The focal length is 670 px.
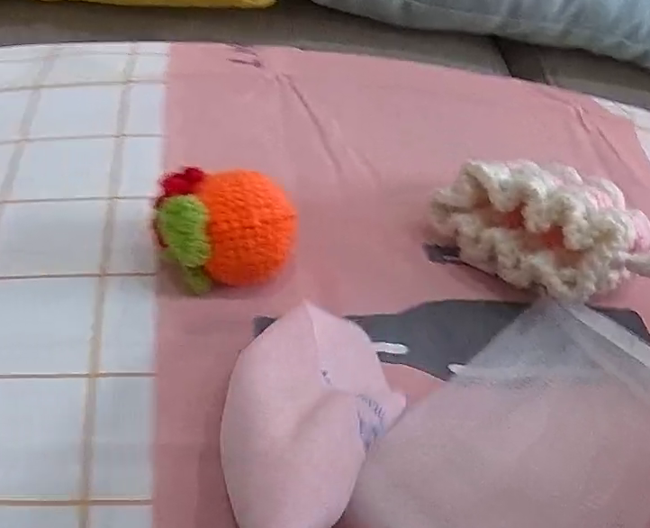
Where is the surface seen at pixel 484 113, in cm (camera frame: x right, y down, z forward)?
(9.4, -9.1, 38.6)

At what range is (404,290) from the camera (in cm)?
26.2

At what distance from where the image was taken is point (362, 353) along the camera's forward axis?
0.220m

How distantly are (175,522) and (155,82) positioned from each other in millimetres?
253

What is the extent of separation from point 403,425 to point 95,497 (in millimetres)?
100

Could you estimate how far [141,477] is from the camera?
184 mm

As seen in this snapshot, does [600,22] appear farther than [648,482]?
Yes

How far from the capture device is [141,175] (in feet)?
0.951

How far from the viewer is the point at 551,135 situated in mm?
383

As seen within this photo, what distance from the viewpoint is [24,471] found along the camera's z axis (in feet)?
0.581

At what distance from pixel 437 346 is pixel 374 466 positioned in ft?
0.198

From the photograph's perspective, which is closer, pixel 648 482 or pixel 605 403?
pixel 648 482

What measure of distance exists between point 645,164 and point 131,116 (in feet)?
0.997

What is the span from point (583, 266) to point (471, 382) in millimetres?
63

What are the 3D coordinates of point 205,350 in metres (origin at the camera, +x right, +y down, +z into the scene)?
(-0.040, 0.029, 0.223)

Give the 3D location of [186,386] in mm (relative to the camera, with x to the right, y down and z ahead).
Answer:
(-45, 39, 210)

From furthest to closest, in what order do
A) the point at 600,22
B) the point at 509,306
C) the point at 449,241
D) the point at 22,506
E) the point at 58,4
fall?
1. the point at 600,22
2. the point at 58,4
3. the point at 449,241
4. the point at 509,306
5. the point at 22,506

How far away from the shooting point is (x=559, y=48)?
1.741 feet

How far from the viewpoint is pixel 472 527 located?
0.189m

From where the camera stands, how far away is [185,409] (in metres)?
0.204

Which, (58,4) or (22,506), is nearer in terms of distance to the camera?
(22,506)

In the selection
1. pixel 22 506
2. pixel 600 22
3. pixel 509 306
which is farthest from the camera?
pixel 600 22

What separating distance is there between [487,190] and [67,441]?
178mm
